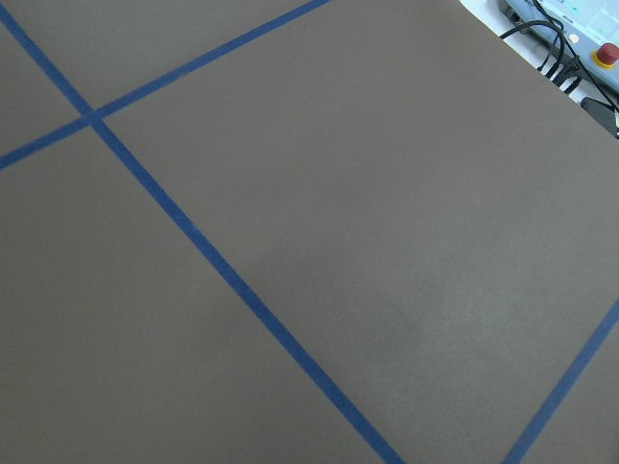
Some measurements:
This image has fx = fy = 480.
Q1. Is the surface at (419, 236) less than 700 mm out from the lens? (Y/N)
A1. Y.

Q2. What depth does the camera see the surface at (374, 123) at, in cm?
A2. About 43.4 cm.

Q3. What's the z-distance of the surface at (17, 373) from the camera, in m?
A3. Roughly 0.294 m from the viewpoint.

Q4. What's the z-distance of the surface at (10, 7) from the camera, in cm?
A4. The depth is 40.7 cm.

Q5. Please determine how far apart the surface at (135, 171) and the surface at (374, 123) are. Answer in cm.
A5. Around 20.8 cm.

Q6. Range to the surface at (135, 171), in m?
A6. 0.366 m.

